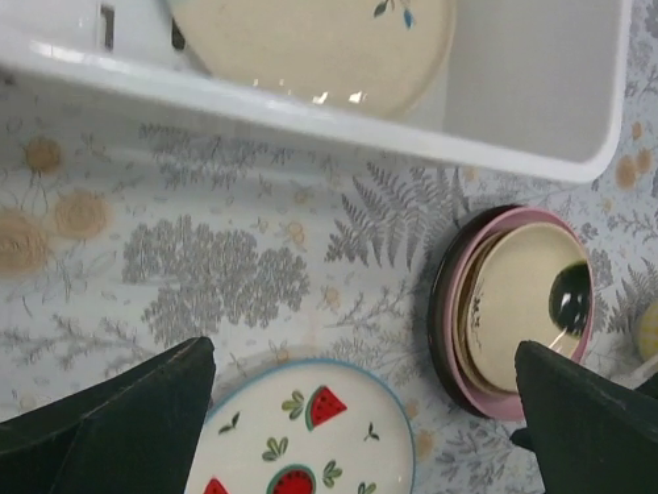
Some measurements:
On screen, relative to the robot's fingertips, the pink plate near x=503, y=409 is lower.
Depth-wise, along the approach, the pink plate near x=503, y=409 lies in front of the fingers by 136 mm.
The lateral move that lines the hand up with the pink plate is 123 mm to the right.
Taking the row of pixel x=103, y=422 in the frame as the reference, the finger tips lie above it.
